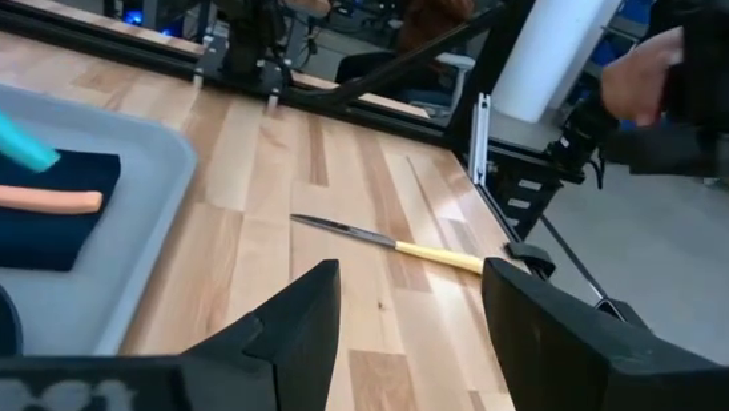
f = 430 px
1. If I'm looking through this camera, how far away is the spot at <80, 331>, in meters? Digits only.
0.255
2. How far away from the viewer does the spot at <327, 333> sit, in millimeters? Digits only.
87
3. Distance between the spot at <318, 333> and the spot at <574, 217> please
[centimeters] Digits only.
333.9
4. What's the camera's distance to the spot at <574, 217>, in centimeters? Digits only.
305.2
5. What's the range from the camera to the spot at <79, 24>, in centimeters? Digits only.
61.3
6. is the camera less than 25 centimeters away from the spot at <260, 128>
No
